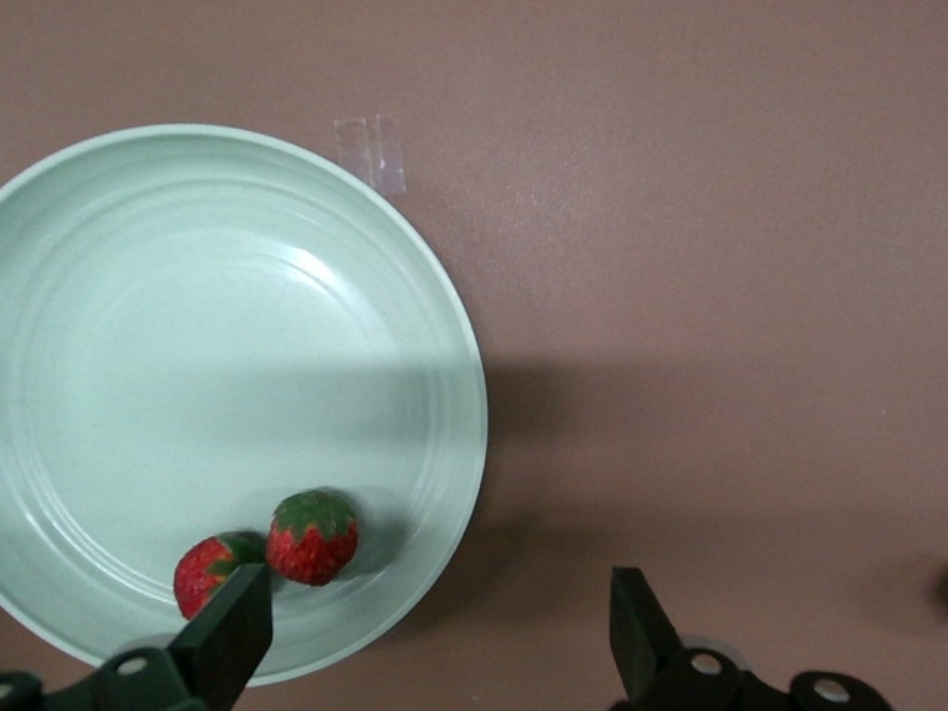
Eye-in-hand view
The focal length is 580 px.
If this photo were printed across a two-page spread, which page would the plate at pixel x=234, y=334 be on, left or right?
left
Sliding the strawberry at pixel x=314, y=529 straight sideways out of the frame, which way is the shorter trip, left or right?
left
